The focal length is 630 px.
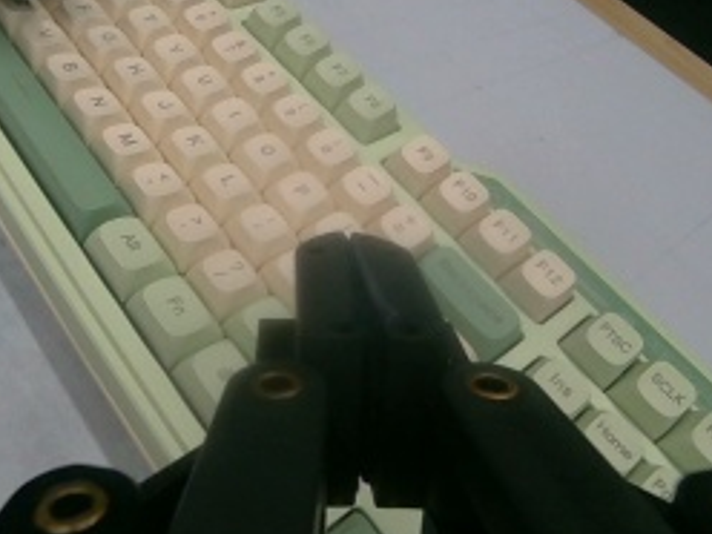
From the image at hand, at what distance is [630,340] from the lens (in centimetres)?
19.1

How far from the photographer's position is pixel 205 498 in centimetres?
5.6

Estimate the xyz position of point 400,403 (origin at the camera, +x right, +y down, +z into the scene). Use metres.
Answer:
(0.005, 0.017, 0.080)

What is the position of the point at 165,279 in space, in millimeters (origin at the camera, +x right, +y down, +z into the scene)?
(-52, 3, 164)

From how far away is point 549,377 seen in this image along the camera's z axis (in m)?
0.179

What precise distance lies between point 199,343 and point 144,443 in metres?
0.029

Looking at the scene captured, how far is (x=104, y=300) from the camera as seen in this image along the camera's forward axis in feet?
0.532

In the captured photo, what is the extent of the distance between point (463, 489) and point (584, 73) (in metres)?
0.351

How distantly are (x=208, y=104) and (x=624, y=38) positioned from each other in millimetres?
314

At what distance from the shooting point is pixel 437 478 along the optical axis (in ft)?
0.255

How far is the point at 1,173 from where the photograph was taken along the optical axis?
0.177 m

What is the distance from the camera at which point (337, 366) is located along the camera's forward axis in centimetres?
8.1

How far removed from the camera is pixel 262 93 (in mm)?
215

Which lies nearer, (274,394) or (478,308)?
(274,394)

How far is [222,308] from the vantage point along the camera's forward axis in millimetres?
166

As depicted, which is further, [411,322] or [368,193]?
[368,193]

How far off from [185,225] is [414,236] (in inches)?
2.75

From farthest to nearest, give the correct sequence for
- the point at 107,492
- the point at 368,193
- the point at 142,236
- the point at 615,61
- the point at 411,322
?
the point at 615,61
the point at 368,193
the point at 142,236
the point at 411,322
the point at 107,492

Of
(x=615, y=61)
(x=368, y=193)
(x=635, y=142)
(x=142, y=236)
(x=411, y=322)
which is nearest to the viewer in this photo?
(x=411, y=322)

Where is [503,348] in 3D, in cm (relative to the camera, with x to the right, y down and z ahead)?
(4.2, 2.4, 18.6)

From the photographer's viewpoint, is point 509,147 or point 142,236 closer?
point 142,236

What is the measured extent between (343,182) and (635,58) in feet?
0.931

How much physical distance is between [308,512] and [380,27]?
1.042ft
